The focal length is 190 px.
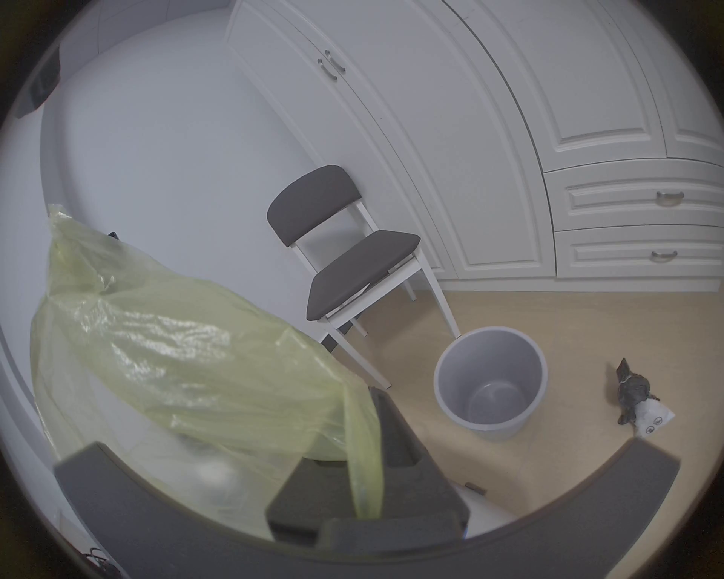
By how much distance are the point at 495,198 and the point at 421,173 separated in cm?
25.3

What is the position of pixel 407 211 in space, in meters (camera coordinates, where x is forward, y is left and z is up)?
(0.734, -0.183, 0.311)

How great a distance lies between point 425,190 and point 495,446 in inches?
31.78

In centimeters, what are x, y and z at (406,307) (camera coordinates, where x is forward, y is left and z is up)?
(102.7, -24.0, -9.4)

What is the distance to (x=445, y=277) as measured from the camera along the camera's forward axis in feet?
2.838

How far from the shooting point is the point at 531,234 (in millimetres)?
484

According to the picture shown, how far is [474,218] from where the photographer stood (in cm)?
58.2

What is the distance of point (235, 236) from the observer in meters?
0.813

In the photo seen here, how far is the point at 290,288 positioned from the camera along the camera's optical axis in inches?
38.74

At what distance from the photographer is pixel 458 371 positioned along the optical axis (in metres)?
0.445

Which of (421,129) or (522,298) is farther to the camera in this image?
(522,298)

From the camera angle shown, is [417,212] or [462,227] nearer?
[462,227]

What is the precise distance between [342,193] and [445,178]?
1.340ft

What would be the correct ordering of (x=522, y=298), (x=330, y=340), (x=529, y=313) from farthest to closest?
(x=330, y=340) → (x=522, y=298) → (x=529, y=313)

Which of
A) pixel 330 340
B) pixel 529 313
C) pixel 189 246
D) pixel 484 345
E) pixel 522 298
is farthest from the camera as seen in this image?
pixel 330 340

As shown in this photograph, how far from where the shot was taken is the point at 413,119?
0.459m

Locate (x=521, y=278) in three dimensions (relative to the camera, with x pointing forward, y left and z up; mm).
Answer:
(614, -606, 44)

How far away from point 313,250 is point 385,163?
0.590m

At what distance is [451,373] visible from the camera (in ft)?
1.413

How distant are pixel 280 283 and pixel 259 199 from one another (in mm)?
441

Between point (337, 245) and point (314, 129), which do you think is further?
point (337, 245)

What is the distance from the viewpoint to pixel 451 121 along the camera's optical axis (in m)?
0.406

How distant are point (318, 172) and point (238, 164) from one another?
0.468m
